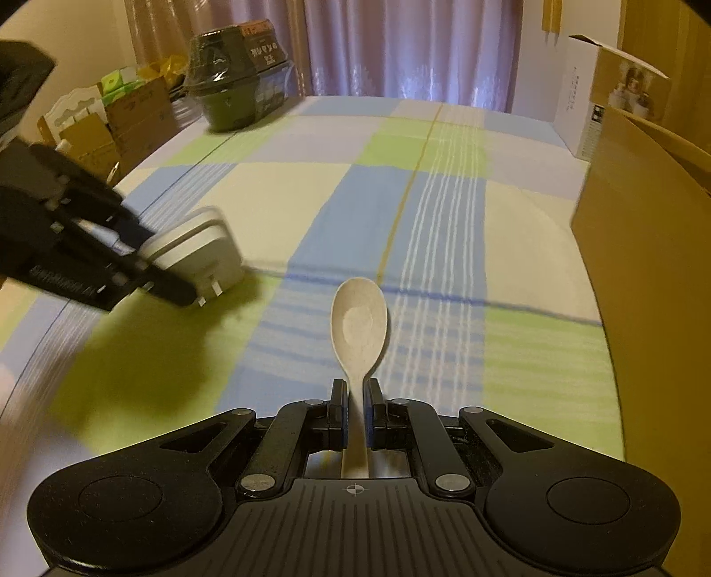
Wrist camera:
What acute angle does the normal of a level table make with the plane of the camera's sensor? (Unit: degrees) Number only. 48
